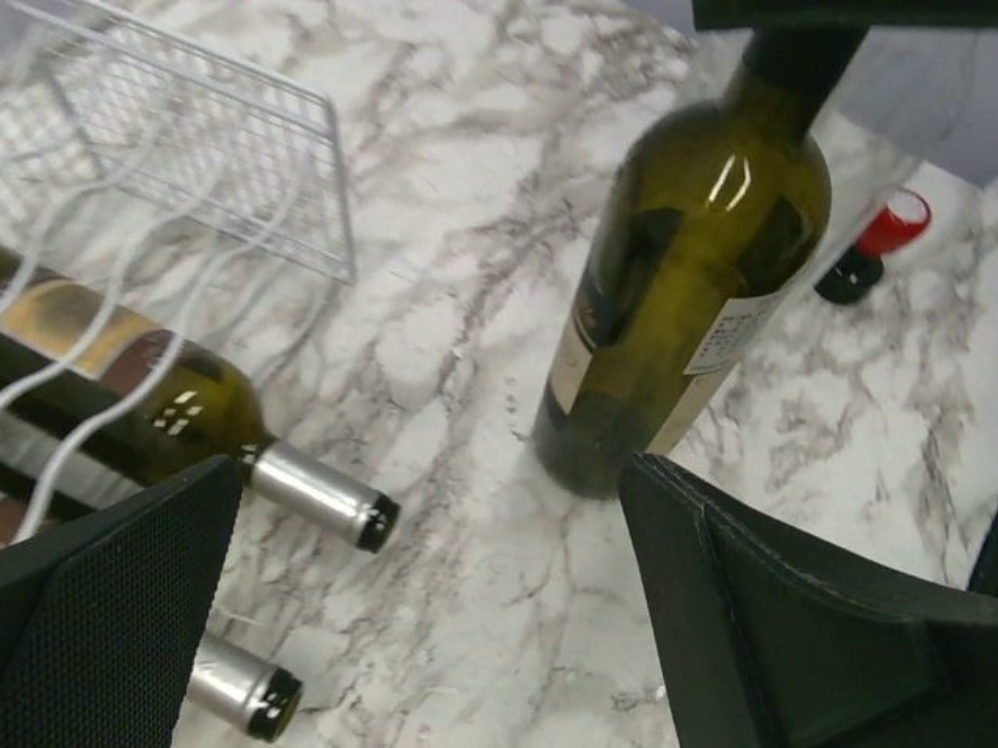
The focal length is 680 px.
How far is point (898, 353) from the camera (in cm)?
44.2
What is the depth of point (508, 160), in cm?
49.7
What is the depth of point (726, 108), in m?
0.206
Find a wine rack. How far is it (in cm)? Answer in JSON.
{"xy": [108, 148], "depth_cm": 47.8}
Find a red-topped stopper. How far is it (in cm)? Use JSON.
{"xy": [903, 220], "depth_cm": 39.6}
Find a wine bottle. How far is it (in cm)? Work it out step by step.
Position in the image: (718, 204)
Endpoints: (602, 220), (787, 283)
Apparent size = √((787 − 602)² + (283 − 220)²) = 195 px
Actual size ≈ 6.5 cm
Depth = focal length × actual size / apparent size = 680 × 6.5 / 195 = 22.7 cm
